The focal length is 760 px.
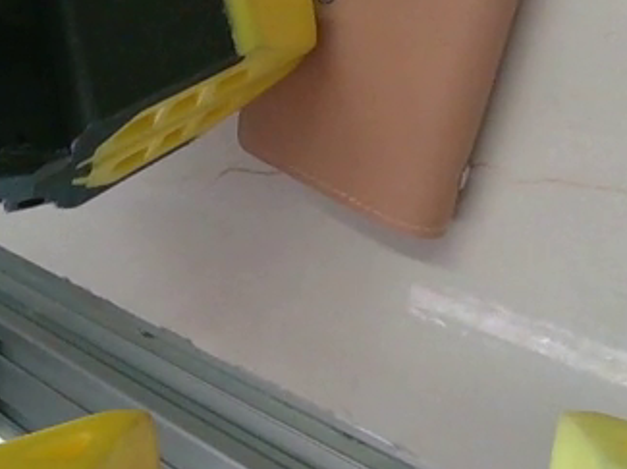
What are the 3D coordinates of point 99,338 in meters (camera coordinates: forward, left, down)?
(0.311, 0.085, 0.041)

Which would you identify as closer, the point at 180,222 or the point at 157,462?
the point at 157,462

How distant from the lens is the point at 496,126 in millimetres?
183

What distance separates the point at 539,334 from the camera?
18.5cm

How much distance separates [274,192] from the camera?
0.235m

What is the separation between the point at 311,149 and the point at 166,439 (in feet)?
0.465

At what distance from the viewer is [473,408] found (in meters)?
0.200

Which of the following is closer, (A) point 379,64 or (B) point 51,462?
(B) point 51,462

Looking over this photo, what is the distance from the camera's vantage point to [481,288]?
193 millimetres

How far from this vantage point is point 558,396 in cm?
18.4

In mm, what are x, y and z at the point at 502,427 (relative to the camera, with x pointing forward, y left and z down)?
(195, -48, 49)

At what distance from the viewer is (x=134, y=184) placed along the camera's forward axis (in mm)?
281

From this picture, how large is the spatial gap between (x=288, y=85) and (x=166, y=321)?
11.5cm

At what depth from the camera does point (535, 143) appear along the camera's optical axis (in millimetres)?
177

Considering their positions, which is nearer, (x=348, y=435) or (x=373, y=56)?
(x=373, y=56)

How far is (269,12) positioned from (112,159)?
0.148 feet

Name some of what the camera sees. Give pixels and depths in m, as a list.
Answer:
- tan card holder (406, 4): 0.173 m

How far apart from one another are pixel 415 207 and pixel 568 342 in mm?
48
